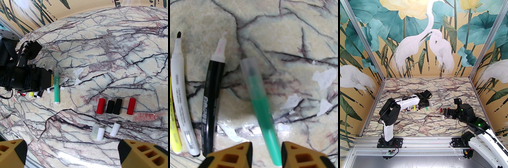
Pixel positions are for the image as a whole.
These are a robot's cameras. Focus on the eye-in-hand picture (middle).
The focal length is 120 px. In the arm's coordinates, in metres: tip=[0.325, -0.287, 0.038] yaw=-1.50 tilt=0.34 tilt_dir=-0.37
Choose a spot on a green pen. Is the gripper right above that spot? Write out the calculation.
Green pen: pixel (261, 106)
Spot straight below the gripper: (257, 126)
Offset right in the picture ≈ 0.003 m
Offset up in the picture ≈ 0.026 m
Picture right, in the arm's axes = (cos(yaw), sin(yaw)) = (cos(-1.50), sin(-1.50)) = (0.071, -0.997)
Picture up, in the arm's axes = (-sin(yaw), cos(yaw)) = (0.997, 0.071)
Move = offset right × picture right + offset up × picture up = 0.003 × (0.071, -0.997) + 0.026 × (0.997, 0.071) = (0.026, -0.001) m
Goal = tip + move = (0.325, -0.287) + (0.026, -0.001) = (0.351, -0.288) m
Length of the move = √(0.026² + (-0.001)²) = 0.026 m
Lined up (within 0.02 m)? 0.026 ≥ 0.02, so no
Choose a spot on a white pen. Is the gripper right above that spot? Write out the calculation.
White pen: pixel (180, 99)
Spot straight below the gripper: (257, 126)
Offset right in the picture ≈ -0.074 m
Offset up in the picture ≈ 0.033 m
Picture right, in the arm's axes = (cos(yaw), sin(yaw)) = (cos(-1.50), sin(-1.50)) = (0.071, -0.997)
Picture up, in the arm's axes = (-sin(yaw), cos(yaw)) = (0.997, 0.071)
Move = offset right × picture right + offset up × picture up = -0.074 × (0.071, -0.997) + 0.033 × (0.997, 0.071) = (0.028, 0.076) m
Goal = tip + move = (0.325, -0.287) + (0.028, 0.076) = (0.353, -0.211) m
Length of the move = √(0.028² + 0.076²) = 0.081 m
Lined up (within 0.02 m)? 0.081 ≥ 0.02, so no
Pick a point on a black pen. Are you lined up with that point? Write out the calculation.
Black pen: pixel (210, 106)
Spot straight below the gripper: (257, 126)
Offset right in the picture ≈ -0.042 m
Offset up in the picture ≈ 0.028 m
Picture right, in the arm's axes = (cos(yaw), sin(yaw)) = (cos(-1.50), sin(-1.50)) = (0.071, -0.997)
Picture up, in the arm's axes = (-sin(yaw), cos(yaw)) = (0.997, 0.071)
Move = offset right × picture right + offset up × picture up = -0.042 × (0.071, -0.997) + 0.028 × (0.997, 0.071) = (0.025, 0.044) m
Goal = tip + move = (0.325, -0.287) + (0.025, 0.044) = (0.350, -0.243) m
Length of the move = √(0.025² + 0.044²) = 0.051 m
Lined up (within 0.02 m)? 0.051 ≥ 0.02, so no
